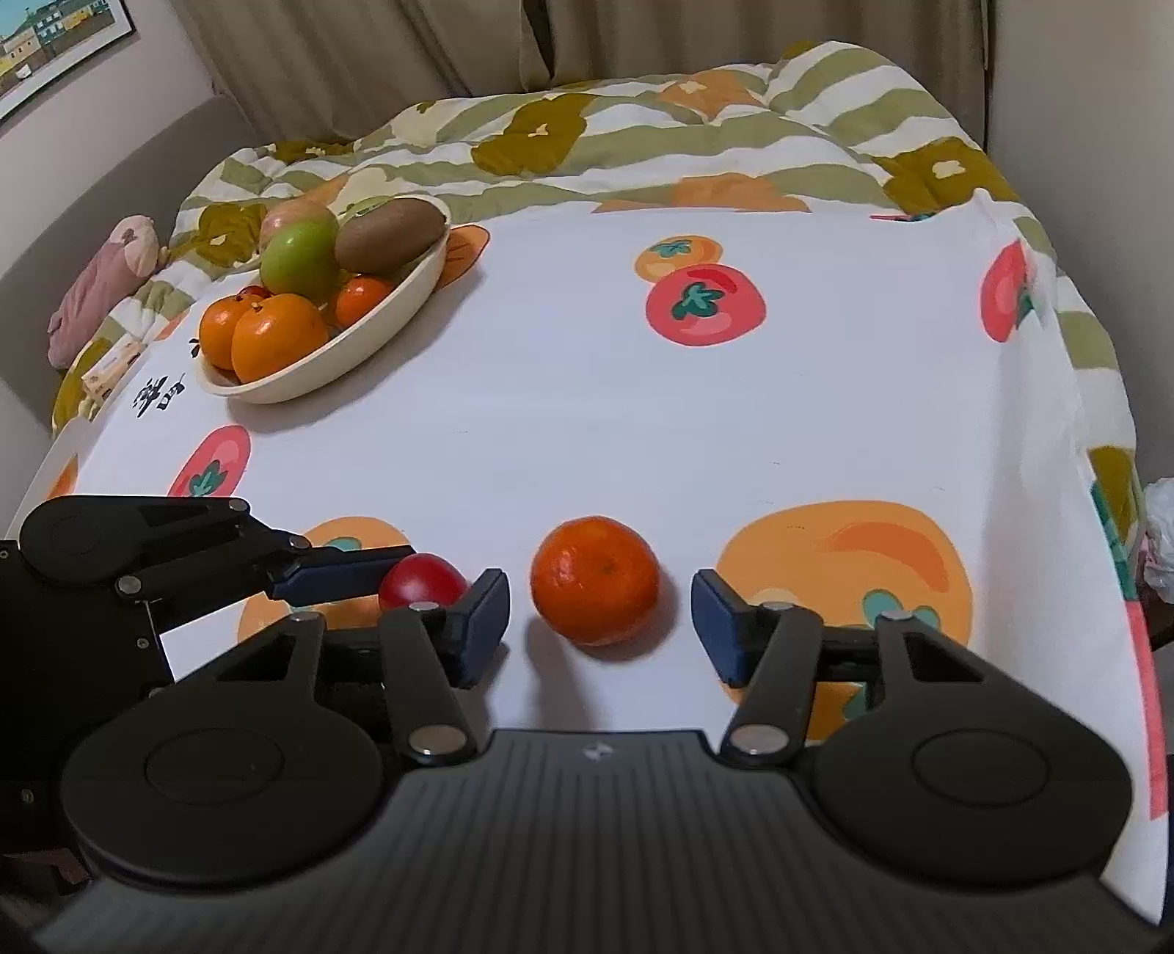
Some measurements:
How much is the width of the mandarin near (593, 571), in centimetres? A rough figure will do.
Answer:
It measures about 4 centimetres.
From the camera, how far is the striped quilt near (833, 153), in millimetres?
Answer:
607 millimetres, roughly.
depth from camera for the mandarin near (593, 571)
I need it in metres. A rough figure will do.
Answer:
Looks like 0.15 metres.
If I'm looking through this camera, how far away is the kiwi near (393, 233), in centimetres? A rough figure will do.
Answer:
About 27 centimetres.
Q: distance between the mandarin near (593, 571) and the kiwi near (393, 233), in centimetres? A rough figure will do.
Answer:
It's about 22 centimetres.
